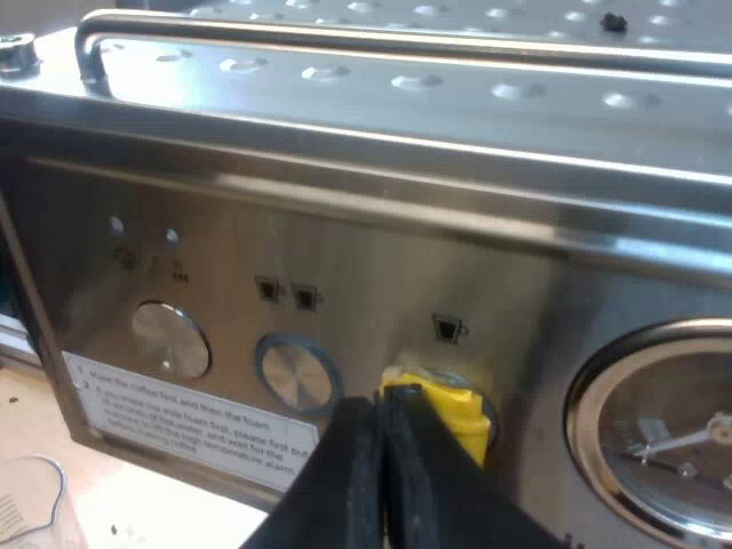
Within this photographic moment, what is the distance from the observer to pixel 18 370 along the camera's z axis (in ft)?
1.830

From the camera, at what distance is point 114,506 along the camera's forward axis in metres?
0.450

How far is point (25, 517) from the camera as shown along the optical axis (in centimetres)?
44.7

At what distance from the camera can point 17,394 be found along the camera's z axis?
0.544 m

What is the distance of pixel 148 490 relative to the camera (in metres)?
0.461

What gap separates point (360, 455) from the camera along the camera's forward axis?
93mm

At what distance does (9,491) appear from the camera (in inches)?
18.28

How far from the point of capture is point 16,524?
44.2 centimetres

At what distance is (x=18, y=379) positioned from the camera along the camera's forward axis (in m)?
0.557
